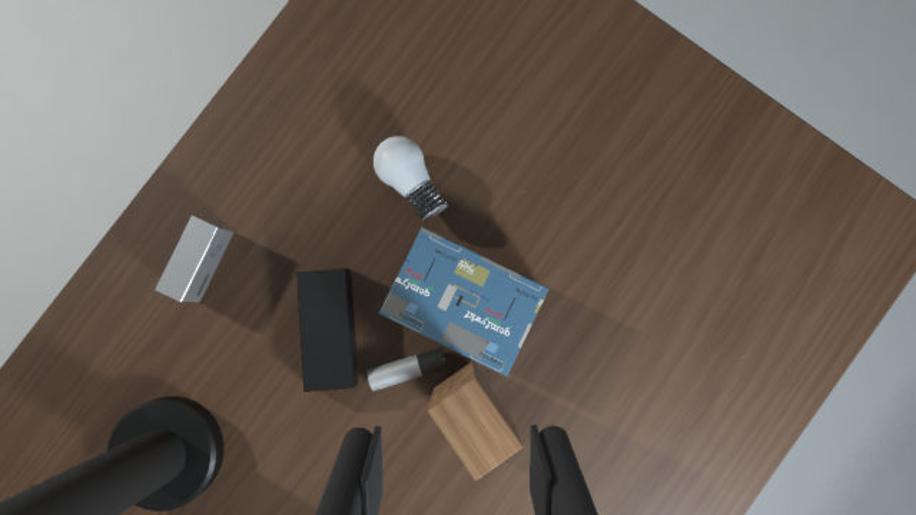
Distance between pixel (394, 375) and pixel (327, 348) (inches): 2.3 inches
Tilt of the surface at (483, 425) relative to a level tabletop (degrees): 0°
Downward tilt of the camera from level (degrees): 86°
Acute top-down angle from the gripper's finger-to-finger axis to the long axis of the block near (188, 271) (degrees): 65°
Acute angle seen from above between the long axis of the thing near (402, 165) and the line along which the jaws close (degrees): 55°
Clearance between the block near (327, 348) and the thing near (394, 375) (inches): 0.4 inches
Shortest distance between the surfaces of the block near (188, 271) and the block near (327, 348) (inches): 2.8 inches
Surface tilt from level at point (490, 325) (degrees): 0°
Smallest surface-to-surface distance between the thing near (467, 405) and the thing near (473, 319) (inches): 0.2 inches
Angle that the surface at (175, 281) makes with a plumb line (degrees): 90°
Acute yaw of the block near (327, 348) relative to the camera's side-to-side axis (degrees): 85°
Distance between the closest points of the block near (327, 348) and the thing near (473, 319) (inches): 1.1 inches
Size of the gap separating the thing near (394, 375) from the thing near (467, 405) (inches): 0.3 inches
